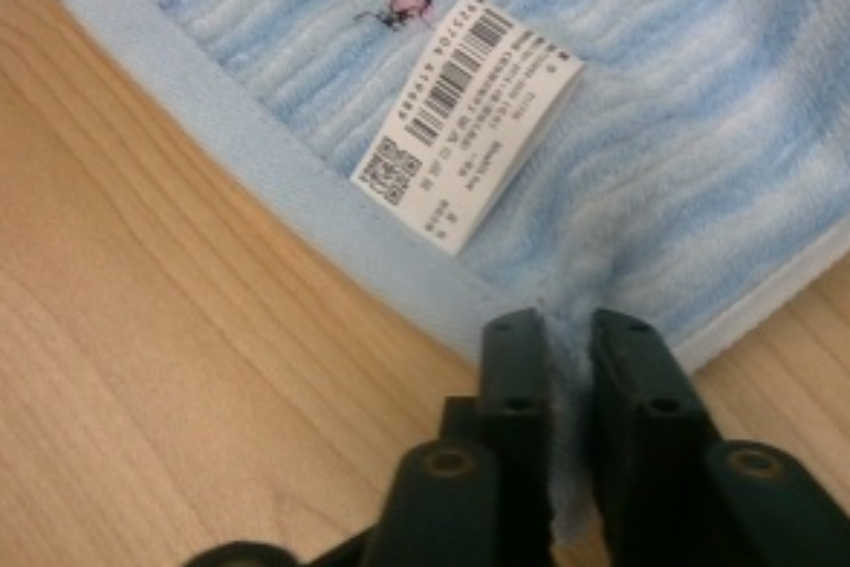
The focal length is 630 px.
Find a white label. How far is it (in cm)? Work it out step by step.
Pixel: (466, 125)
Opposite edges: (406, 84), (523, 162)
Size in the image = sqrt((523 - 406)^2 + (162 - 84)^2) = 141 px
Real size ≈ 2.7 cm
Depth = focal length * real size / size in the image = 630 * 2.7 / 141 = 12.1 cm
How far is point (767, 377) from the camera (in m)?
0.116
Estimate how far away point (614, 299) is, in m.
0.104
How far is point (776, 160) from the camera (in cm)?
11.4
